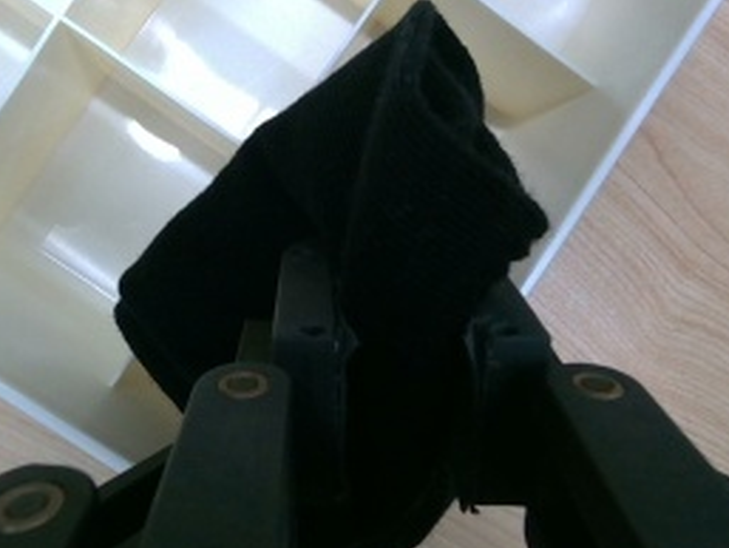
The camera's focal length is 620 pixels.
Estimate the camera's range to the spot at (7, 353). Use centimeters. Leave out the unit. 12.4
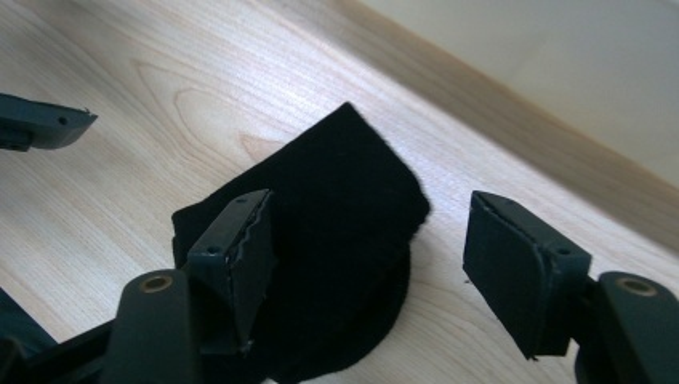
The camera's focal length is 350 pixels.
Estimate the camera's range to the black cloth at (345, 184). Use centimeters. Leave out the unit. 13.8
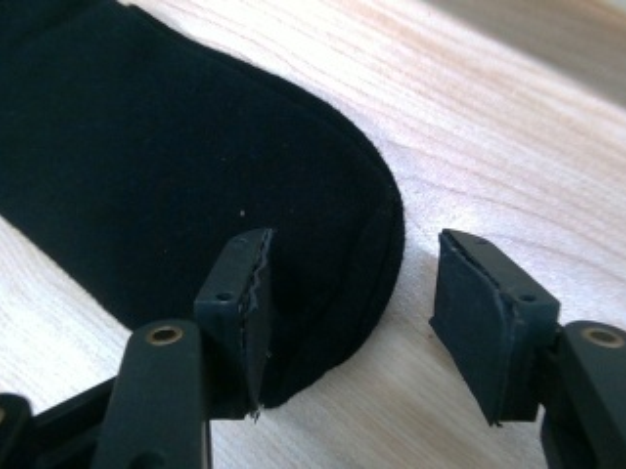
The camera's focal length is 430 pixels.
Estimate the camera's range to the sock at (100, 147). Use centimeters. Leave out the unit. 14.2
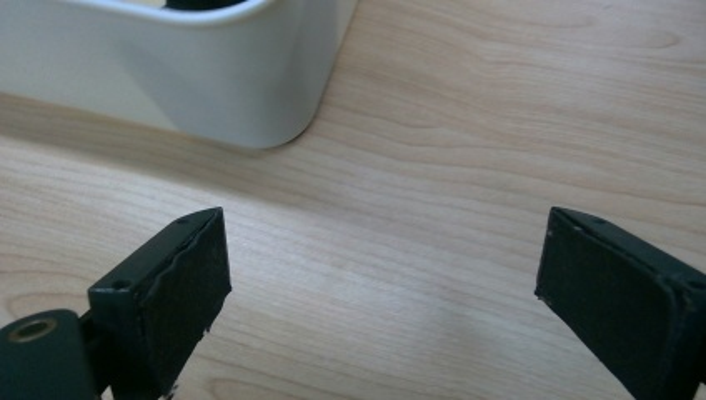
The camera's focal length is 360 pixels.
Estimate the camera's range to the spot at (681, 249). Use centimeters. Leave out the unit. 14.3
